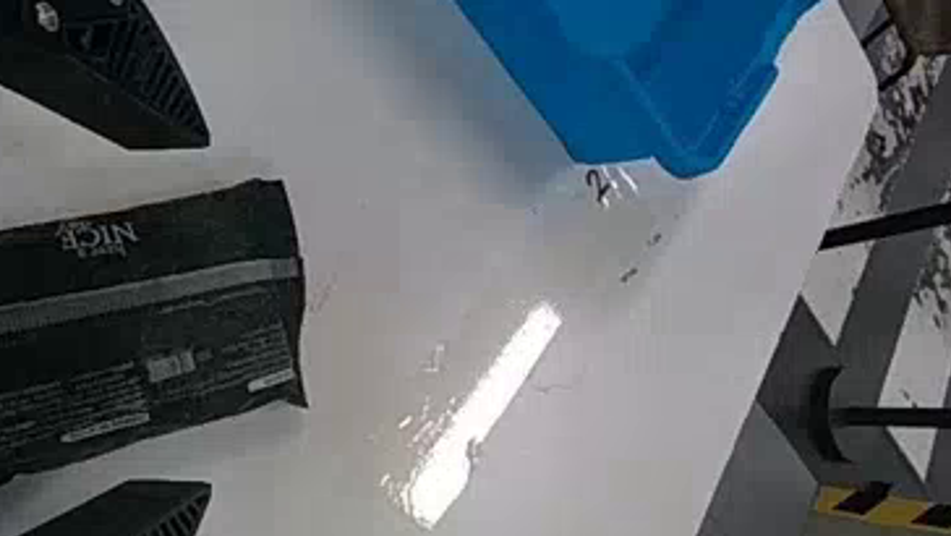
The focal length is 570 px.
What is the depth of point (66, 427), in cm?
16.6
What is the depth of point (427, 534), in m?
0.25
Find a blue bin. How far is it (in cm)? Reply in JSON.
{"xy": [672, 79], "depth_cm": 33.6}
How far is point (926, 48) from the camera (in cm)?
160.7
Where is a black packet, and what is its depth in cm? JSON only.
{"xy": [124, 320], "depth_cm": 17.3}
